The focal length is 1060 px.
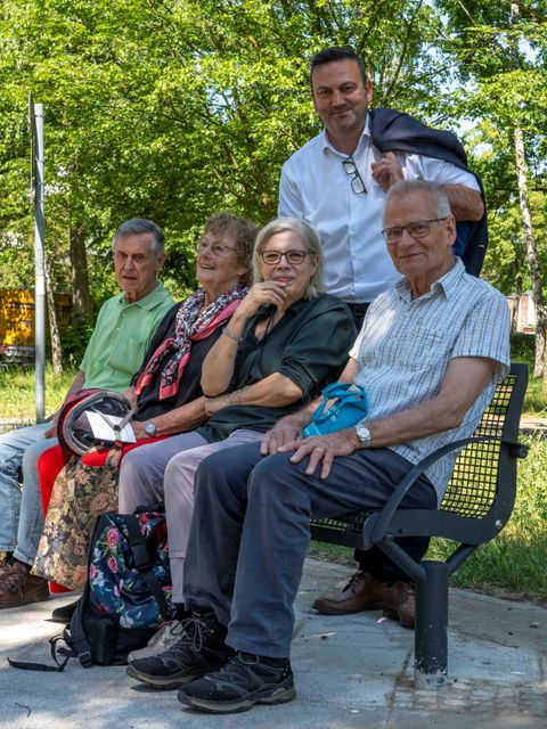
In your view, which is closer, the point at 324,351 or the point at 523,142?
the point at 324,351

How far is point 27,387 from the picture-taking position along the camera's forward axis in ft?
60.2

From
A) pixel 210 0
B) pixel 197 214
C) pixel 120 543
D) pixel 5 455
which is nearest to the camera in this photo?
pixel 120 543

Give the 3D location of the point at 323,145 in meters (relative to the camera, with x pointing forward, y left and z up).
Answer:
(4.82, -0.22, 1.00)

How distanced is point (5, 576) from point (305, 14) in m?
11.6

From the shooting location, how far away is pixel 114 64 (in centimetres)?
1642

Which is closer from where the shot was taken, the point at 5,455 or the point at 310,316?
the point at 310,316

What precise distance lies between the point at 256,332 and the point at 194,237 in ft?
54.8

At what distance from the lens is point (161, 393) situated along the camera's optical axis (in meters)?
4.89

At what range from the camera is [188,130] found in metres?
16.5

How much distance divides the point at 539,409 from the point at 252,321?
1139 cm

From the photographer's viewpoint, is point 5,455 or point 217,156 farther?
point 217,156

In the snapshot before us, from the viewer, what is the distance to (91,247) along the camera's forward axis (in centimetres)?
2589

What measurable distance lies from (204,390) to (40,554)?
40.9 inches

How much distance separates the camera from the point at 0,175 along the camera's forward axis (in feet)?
66.2

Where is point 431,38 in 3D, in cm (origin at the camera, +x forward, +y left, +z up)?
(1642, -244, 505)

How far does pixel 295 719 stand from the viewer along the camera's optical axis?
329cm

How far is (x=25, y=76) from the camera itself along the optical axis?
17.6 meters

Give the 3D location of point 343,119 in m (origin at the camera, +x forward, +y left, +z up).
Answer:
(4.65, -0.31, 1.07)

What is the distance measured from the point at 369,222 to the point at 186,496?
1525 millimetres

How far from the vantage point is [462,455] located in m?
3.97

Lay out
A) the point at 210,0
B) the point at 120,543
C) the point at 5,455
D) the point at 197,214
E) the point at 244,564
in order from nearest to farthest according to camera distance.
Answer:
1. the point at 244,564
2. the point at 120,543
3. the point at 5,455
4. the point at 210,0
5. the point at 197,214

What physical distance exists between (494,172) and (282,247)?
1751 centimetres
